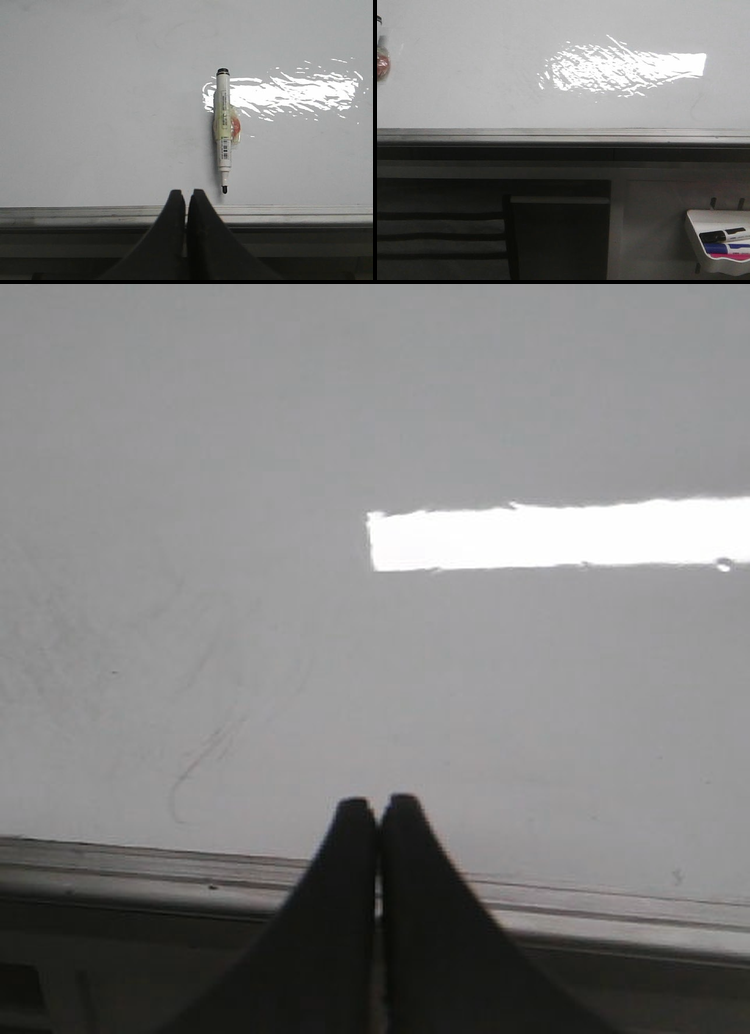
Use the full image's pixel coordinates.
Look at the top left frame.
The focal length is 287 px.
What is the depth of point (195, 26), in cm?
37.9
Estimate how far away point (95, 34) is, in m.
0.374
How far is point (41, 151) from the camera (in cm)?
31.8
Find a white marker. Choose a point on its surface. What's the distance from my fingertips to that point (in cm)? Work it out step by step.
Where the fingertips would meet: pixel (186, 210), depth ≈ 11.6 cm
White marker: pixel (223, 131), depth ≈ 30.0 cm
Ahead = object depth − fingertip depth = 30.0 − 11.6 = 18.4 cm
Right of the fingertips ≈ 3.9 cm
Down from the fingertips ≈ -3.0 cm
Distance = √(ahead² + right² + down²) = √(18.4² + 3.9² + (-3.0)²) = 19.0 cm
